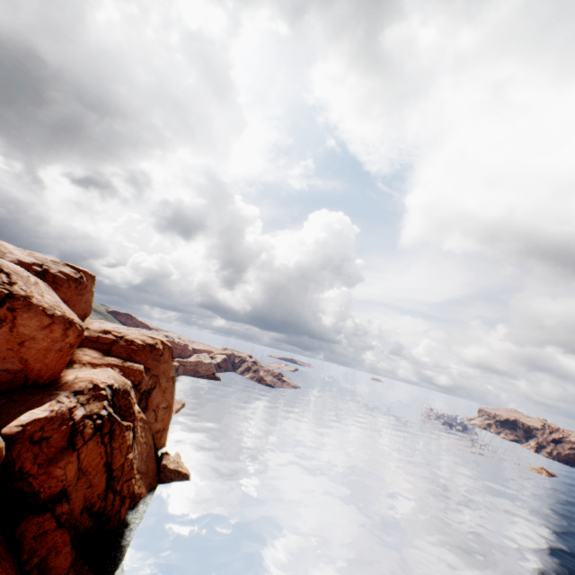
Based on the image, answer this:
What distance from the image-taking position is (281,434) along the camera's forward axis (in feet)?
258

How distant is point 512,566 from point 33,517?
64.4 meters

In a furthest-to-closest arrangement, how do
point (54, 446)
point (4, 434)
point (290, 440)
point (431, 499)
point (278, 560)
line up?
1. point (290, 440)
2. point (431, 499)
3. point (278, 560)
4. point (54, 446)
5. point (4, 434)

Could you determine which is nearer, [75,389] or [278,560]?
[75,389]

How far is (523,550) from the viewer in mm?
50062

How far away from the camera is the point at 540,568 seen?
45.9m

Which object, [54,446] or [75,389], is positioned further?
[75,389]

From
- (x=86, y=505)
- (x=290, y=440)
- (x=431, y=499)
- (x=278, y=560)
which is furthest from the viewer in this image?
(x=290, y=440)

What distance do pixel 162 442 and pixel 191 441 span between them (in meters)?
7.77

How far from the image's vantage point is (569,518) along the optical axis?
69125 millimetres

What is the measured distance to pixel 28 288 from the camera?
30.9m

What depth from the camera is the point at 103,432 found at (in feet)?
99.7

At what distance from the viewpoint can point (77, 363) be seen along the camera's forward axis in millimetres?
42031

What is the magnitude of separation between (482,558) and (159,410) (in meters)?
57.8

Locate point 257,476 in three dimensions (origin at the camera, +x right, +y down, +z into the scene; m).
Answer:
(-5.53, 34.72, 52.78)

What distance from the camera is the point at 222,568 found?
3134 centimetres

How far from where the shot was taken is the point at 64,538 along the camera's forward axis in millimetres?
24422

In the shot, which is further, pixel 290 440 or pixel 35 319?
pixel 290 440

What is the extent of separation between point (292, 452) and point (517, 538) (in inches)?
1759

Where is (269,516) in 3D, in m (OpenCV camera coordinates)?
(-2.70, 33.55, 42.19)

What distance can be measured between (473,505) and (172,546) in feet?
213

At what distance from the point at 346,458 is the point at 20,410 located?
68.6m

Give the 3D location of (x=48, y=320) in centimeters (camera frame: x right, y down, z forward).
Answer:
(-2611, 359, 3147)
